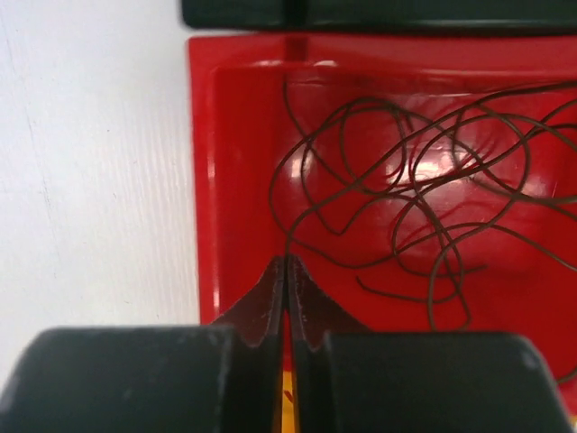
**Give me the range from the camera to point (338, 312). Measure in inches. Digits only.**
3.4

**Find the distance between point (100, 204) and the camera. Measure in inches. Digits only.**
8.8

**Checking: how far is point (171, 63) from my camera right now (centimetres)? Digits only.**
18.6

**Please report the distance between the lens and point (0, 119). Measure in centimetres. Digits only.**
21.5

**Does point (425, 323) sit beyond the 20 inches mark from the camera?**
no

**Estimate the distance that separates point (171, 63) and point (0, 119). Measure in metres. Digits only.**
0.121

